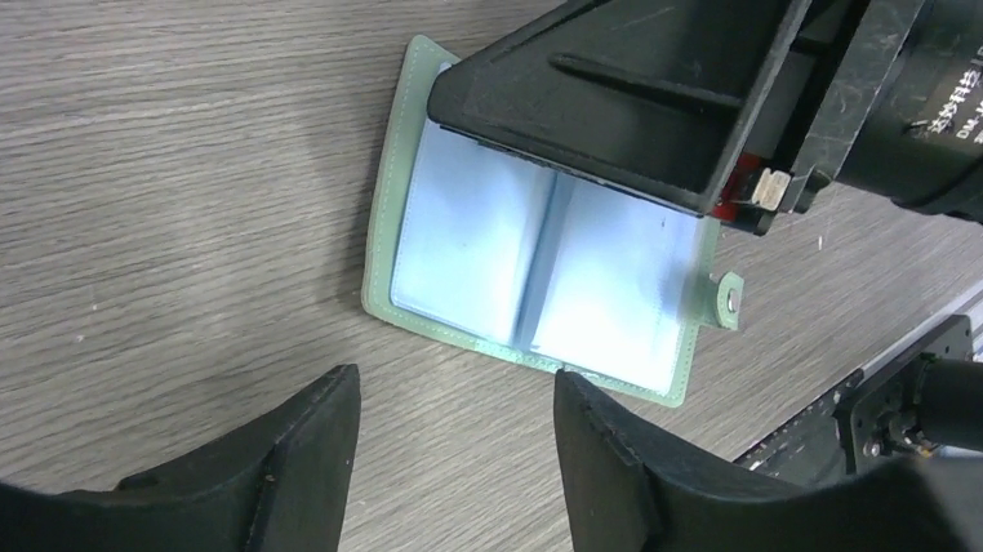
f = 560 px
required lateral move for the sage-green folding card holder near (712,297) = right
depth of the sage-green folding card holder near (712,297) (m) = 0.260
